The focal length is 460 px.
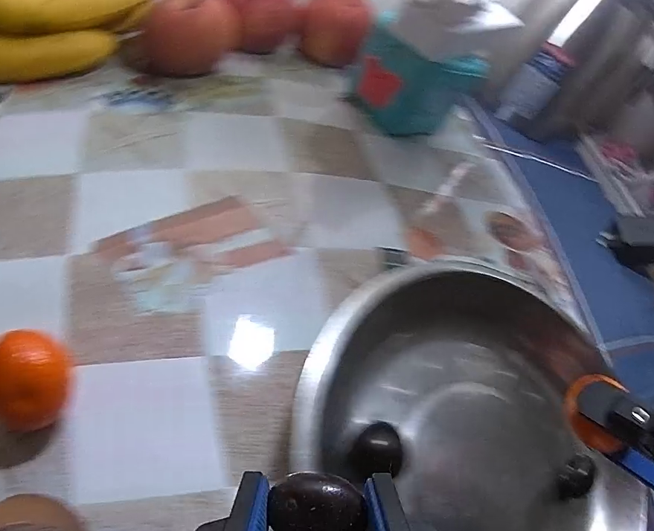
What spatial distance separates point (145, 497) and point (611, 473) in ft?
0.90

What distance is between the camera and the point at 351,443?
18.8cm

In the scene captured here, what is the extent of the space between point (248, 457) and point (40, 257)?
5.73 inches

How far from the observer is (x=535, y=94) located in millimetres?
459

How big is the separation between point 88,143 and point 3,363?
0.546ft

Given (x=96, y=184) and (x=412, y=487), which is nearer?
(x=412, y=487)

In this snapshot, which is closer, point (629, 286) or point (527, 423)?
point (527, 423)

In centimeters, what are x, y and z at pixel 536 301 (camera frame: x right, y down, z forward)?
(13.1, 1.8, 26.5)

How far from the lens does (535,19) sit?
426mm

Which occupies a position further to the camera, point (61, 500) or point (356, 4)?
point (356, 4)

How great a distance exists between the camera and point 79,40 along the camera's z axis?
0.28 meters

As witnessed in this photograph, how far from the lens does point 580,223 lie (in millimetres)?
425

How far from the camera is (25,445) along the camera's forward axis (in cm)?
14.9

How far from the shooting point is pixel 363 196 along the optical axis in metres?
0.30

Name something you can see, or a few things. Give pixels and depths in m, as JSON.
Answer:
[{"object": "teal box", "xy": [408, 79], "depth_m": 0.329}, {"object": "dark avocado-like fruit", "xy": [317, 529], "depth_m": 0.099}, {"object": "steel bowl", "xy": [341, 317], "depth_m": 0.202}]

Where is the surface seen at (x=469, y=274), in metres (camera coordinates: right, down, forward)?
(0.081, 0.003, 0.253)

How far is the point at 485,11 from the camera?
1.021 ft

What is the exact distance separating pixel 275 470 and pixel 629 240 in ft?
1.37
